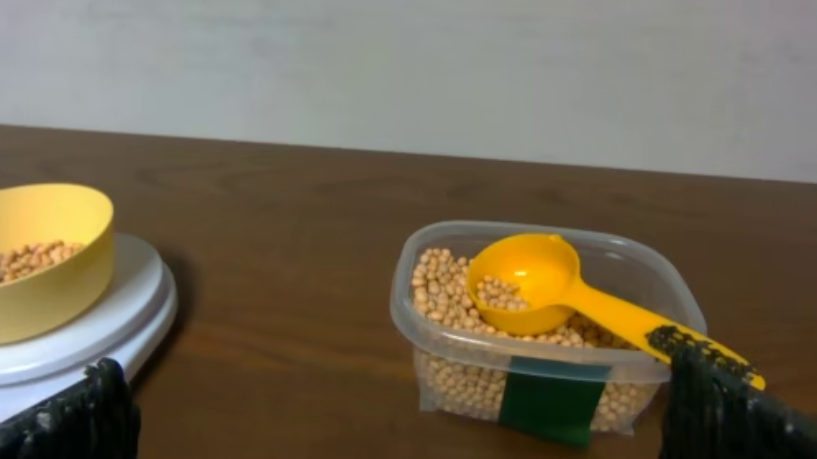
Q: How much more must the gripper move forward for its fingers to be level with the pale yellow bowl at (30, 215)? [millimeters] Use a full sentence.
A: The fingertips would come level with the pale yellow bowl at (30, 215) after a forward move of 243mm.
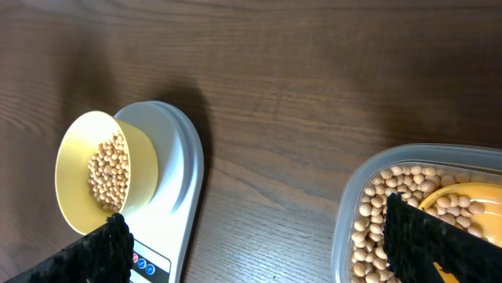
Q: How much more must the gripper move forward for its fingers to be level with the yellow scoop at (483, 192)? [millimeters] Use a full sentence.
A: The fingertips would come level with the yellow scoop at (483, 192) after a forward move of 39mm.
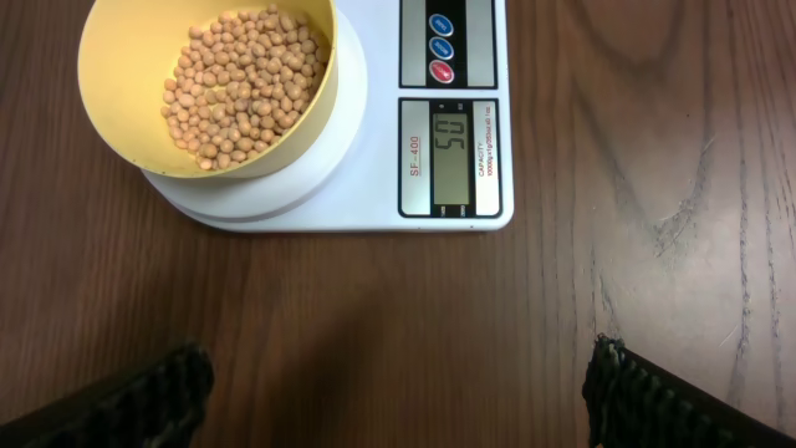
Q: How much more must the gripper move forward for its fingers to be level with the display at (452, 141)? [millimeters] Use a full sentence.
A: The fingertips would come level with the display at (452, 141) after a forward move of 146mm.
